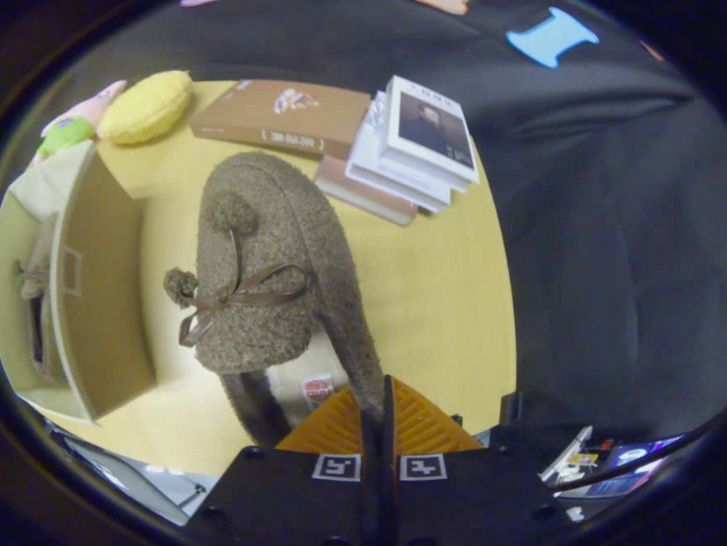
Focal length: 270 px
Say how far the spot at pixel (583, 196) is from the yellow table at (427, 303). (Unit: cm) Round it.

75

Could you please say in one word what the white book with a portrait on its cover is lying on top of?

Books

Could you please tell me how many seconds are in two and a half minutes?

150 seconds

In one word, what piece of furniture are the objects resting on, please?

Table

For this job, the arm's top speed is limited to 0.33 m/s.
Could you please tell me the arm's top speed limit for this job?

0.33 m/s

Give me the range from the camera to the spot at pixel (376, 416). (Unit: cm) Round it.

10

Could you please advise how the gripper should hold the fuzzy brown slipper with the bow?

Gently, by its soft edge

